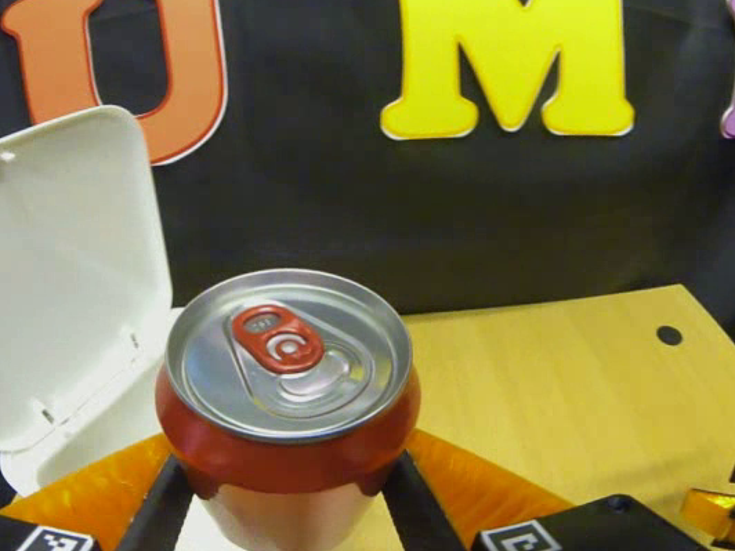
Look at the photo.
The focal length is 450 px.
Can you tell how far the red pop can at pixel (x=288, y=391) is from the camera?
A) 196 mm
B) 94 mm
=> B) 94 mm
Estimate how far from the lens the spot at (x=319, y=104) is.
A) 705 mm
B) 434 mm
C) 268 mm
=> B) 434 mm
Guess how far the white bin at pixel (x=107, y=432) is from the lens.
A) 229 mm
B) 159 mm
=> A) 229 mm
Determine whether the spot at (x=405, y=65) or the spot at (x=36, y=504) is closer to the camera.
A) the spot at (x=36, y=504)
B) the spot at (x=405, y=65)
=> A) the spot at (x=36, y=504)
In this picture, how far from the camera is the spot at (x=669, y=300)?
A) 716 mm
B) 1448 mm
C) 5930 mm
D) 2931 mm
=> A) 716 mm
